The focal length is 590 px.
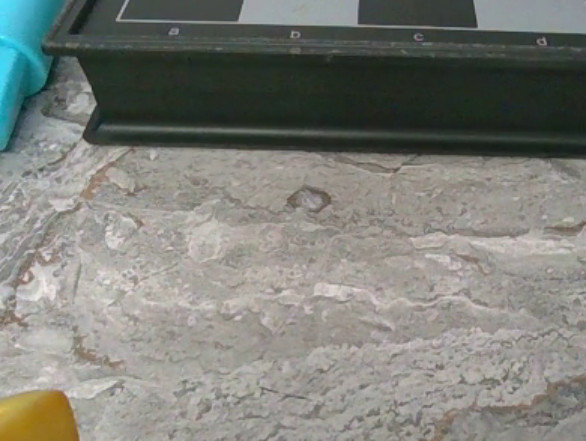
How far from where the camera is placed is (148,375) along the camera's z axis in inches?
6.63

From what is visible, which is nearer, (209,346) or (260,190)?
(209,346)

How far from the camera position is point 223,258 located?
0.189 meters

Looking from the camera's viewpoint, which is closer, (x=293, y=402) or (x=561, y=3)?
(x=293, y=402)

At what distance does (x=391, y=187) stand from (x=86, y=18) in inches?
4.60

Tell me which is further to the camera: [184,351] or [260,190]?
[260,190]

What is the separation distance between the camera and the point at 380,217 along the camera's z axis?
7.64 inches

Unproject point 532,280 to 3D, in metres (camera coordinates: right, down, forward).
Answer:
(0.074, 0.019, 0.174)

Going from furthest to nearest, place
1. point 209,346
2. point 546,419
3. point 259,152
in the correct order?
point 259,152 → point 209,346 → point 546,419

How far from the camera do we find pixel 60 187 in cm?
21.3

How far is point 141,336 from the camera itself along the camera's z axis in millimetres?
176

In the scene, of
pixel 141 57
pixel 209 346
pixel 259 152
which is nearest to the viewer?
pixel 209 346

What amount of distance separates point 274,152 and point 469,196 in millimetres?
72

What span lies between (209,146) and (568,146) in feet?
0.427

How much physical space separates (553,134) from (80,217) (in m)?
0.166

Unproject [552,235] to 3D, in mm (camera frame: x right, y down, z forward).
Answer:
(84, 5, 184)

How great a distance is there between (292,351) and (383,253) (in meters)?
0.043

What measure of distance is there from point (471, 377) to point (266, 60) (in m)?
0.114

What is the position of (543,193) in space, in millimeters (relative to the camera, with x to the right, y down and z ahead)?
(86, -9, 194)

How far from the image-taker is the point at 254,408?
0.525 feet

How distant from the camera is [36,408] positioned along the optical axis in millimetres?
91

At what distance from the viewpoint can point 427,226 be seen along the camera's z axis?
0.190 meters

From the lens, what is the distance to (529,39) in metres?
0.181
